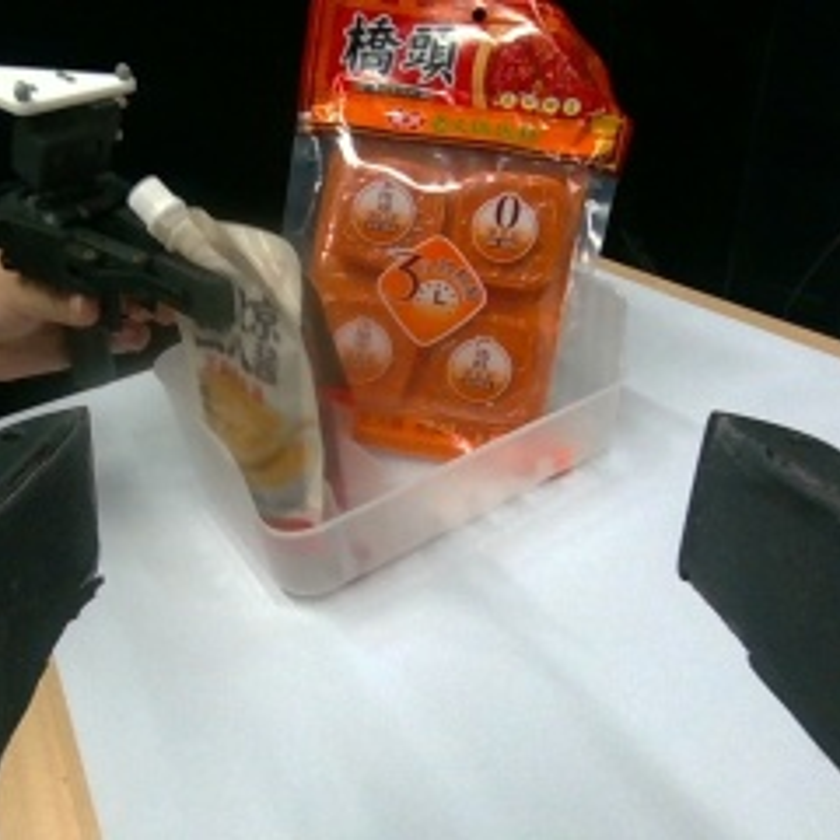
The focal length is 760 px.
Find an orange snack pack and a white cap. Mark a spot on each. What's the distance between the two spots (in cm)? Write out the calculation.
Orange snack pack: pixel (460, 134), depth ≈ 42.4 cm
White cap: pixel (152, 201), depth ≈ 33.4 cm
Gap across the image ≈ 16.5 cm
Depth gap = 42.4 − 33.4 = 9.0 cm
Distance = √(gap across the image² + depth gap²) = √(16.5² + 9.0²) = 18.8 cm
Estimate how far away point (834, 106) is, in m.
1.288
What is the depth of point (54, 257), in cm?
34.9
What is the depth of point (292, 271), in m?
0.299
